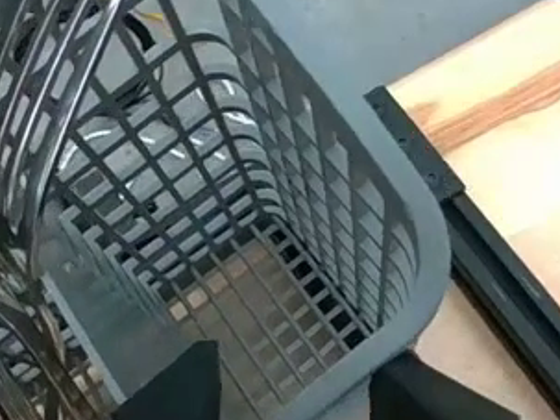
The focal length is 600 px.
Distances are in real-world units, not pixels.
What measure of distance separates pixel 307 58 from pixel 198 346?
0.06 m

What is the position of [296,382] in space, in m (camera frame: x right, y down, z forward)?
(0.006, 0.064, 0.218)

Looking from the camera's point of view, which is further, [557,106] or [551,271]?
[557,106]

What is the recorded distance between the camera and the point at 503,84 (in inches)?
10.46

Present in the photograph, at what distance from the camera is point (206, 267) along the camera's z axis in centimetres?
23.4

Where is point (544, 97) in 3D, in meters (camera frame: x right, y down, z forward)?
(0.110, -0.046, 0.262)

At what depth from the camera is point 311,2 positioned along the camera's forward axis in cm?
135.3

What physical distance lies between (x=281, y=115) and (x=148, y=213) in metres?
0.09

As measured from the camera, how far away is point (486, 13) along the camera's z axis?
1.32 meters

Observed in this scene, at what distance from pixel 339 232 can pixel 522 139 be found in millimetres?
127

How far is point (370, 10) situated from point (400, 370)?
1.33 meters

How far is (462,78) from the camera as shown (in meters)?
0.27

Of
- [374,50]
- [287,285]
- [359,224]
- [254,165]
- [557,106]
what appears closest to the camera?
[359,224]

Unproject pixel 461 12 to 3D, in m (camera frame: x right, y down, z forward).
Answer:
(0.377, -0.412, 1.321)

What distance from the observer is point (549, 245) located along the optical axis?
232mm

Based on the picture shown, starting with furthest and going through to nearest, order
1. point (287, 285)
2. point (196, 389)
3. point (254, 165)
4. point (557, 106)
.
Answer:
1. point (557, 106)
2. point (287, 285)
3. point (254, 165)
4. point (196, 389)

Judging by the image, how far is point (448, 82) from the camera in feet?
0.88

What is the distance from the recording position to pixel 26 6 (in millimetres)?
137

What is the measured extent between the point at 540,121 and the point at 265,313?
0.14 metres

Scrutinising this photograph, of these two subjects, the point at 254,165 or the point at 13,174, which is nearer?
the point at 13,174

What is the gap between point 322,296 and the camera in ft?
0.74

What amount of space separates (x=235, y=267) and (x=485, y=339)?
9.7cm

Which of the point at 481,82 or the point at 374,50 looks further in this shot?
the point at 374,50
